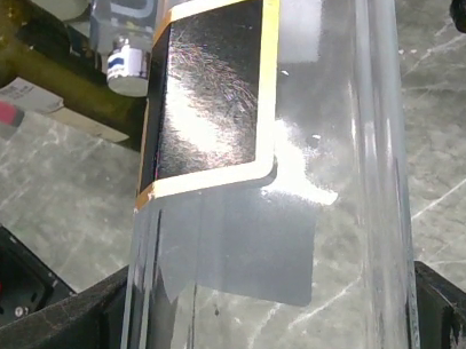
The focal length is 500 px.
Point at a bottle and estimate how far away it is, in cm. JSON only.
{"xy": [9, 48], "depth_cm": 33.9}
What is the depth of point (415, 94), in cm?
42.1
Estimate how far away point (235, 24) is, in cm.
12.0
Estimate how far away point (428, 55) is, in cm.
42.3
